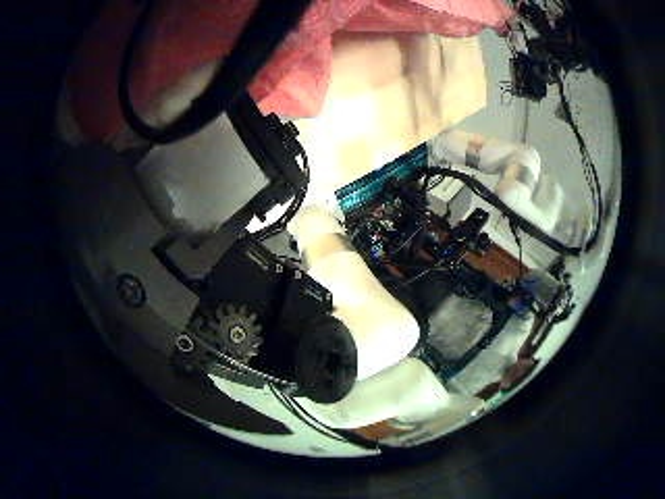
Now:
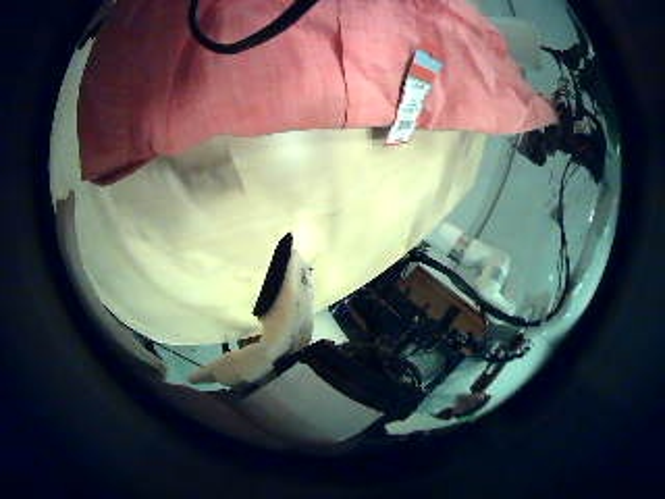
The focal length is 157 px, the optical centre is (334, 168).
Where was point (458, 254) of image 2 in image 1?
[475, 158]
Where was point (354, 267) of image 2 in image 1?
[332, 133]
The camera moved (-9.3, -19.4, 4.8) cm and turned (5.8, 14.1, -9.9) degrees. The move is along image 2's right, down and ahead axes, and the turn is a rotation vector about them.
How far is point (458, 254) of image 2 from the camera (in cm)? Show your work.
Same point in image 1: (475, 158)
Lens distortion: too large to triangulate
Depth ≈ 34.7 cm
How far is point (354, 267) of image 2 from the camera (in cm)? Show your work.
Same point in image 1: (332, 133)
Lens distortion: too large to triangulate
Depth ≈ 22.0 cm
